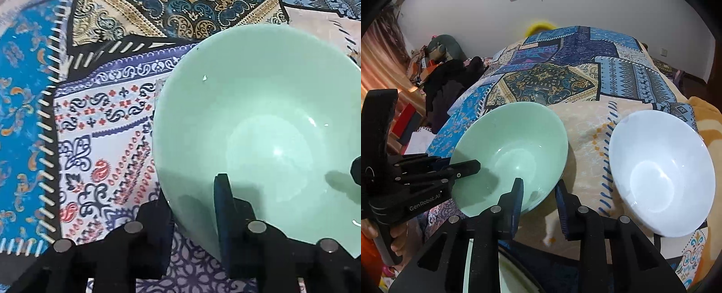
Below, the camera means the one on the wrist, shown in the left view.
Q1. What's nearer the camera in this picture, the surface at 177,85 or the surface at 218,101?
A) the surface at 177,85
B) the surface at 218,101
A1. A) the surface at 177,85

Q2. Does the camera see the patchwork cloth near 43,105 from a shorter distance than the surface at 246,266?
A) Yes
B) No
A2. B) No

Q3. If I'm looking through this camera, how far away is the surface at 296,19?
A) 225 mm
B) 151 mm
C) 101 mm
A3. A) 225 mm

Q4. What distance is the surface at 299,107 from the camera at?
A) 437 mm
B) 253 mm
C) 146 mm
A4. C) 146 mm

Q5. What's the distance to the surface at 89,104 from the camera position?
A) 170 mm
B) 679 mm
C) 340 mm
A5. A) 170 mm

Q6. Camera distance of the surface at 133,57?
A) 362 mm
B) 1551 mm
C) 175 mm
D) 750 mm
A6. C) 175 mm

